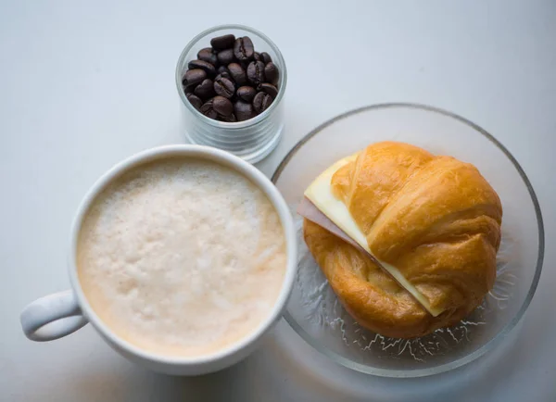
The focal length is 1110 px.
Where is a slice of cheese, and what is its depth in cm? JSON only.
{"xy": [351, 228], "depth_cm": 55.7}
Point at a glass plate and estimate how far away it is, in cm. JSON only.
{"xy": [511, 252], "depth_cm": 58.8}
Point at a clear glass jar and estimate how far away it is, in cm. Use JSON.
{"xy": [239, 131], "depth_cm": 57.9}
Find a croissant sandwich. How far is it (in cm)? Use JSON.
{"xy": [403, 236], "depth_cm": 54.2}
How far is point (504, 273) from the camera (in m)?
0.586
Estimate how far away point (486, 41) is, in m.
0.631
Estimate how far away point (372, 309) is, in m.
0.549
